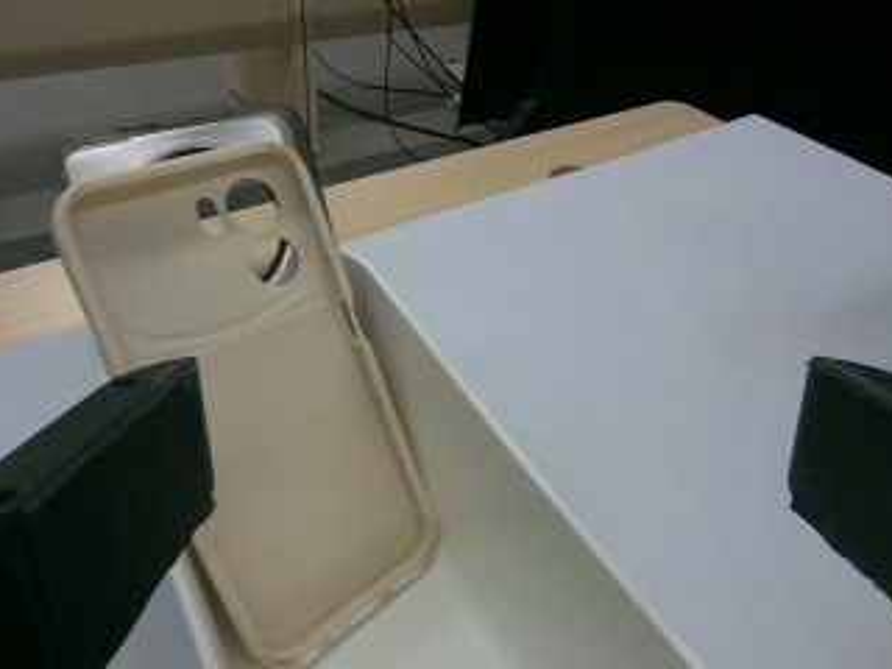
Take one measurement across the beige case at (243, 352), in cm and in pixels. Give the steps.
Actual size ≈ 17.2 cm
Endpoints: (163, 161), (355, 619)
Apparent size = sqrt((355 - 163)^2 + (619 - 161)^2) = 497 px
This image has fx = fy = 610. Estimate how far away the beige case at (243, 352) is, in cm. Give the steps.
Depth = focal length * actual size / apparent size = 610 * 17.2 / 497 = 21.1 cm
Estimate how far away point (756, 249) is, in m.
0.449
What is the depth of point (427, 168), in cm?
52.3
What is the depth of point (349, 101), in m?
2.040
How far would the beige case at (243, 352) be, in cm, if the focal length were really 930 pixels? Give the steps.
Depth = focal length * actual size / apparent size = 930 * 17.2 / 497 = 32.2 cm
